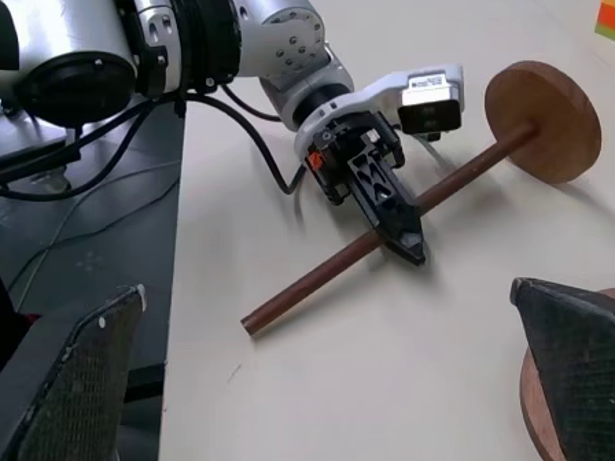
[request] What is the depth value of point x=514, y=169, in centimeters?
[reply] 39.9 centimeters, roughly.
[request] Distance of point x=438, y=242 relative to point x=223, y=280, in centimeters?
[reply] ~14.5 centimeters
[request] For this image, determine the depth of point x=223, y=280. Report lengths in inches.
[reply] Roughly 14.4 inches.
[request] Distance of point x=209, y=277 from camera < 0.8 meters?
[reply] Yes.
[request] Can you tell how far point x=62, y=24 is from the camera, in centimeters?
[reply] 28.0 centimeters.
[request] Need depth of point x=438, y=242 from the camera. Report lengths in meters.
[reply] Its depth is about 0.359 meters.
